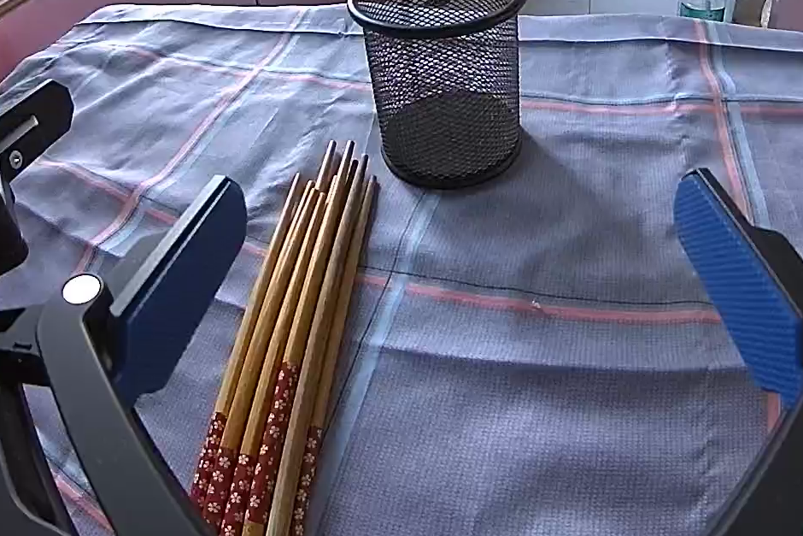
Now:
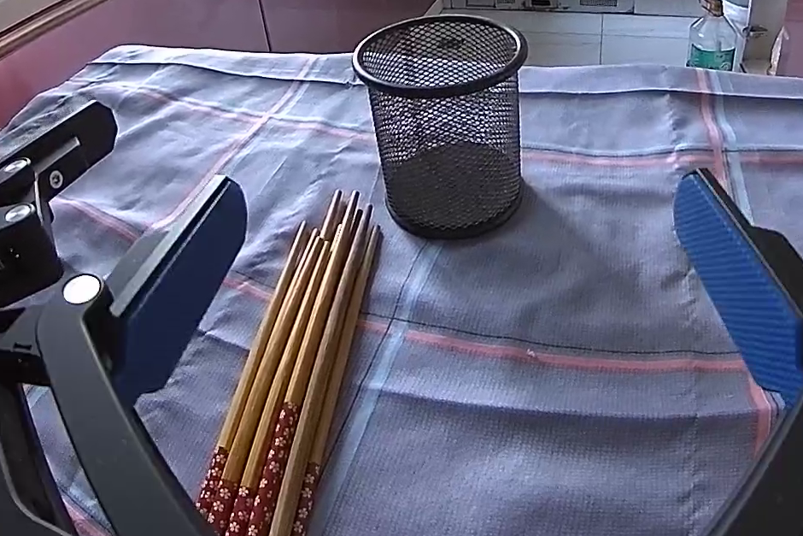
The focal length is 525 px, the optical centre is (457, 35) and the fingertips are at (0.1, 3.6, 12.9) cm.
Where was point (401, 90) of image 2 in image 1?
[399, 32]
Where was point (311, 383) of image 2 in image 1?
[309, 342]
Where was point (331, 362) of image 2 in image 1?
[330, 320]
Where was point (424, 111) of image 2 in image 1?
[420, 58]
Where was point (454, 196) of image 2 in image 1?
[451, 144]
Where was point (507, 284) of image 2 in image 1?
[509, 234]
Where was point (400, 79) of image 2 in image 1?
[396, 23]
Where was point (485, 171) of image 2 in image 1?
[483, 119]
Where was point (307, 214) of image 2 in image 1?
[301, 165]
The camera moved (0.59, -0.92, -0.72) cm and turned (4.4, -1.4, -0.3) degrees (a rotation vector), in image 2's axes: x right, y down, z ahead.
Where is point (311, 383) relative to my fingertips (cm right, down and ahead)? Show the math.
In image 1: (309, 342)
Lens distortion: too large to triangulate
Estimated depth: about 18.3 cm
Right of the camera: about -6.3 cm
Down from the camera: about 14.9 cm
From the fingertips = (right, down, depth) - fingertips = (-6.3, 14.9, 18.3) - (0.1, 3.6, 12.9) = (-6.4, 11.3, 5.4) cm
If I closed now, would that point be between the fingertips? no
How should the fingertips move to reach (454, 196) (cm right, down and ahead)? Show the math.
In image 1: (451, 144)
Lens distortion: small
Corrected for the turn = (451, 144) rotated by (-4.4, 1.4, 0.3) degrees = (463, 187)
Disparity in x = 463 - 454 = 9 px, too small to triangulate
Estimated depth: about 26.6 cm
Right of the camera: about -0.2 cm
Down from the camera: about 8.4 cm
From the fingertips = (right, down, depth) - fingertips = (-0.2, 8.4, 26.6) - (0.1, 3.6, 12.9) = (-0.3, 4.8, 13.7) cm
If I closed now, would that point be between the fingertips? no
